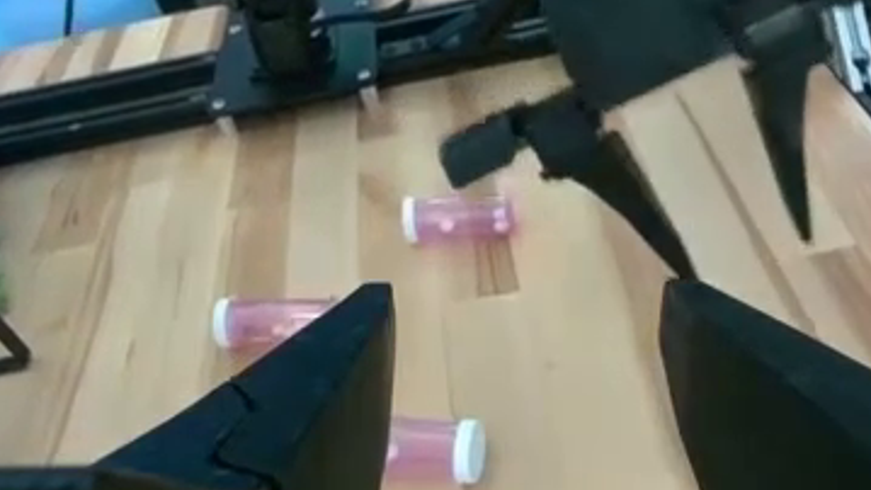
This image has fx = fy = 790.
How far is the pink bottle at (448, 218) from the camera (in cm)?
44.9
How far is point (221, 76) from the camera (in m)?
0.589
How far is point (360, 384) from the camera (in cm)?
8.2
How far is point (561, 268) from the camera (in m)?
0.429
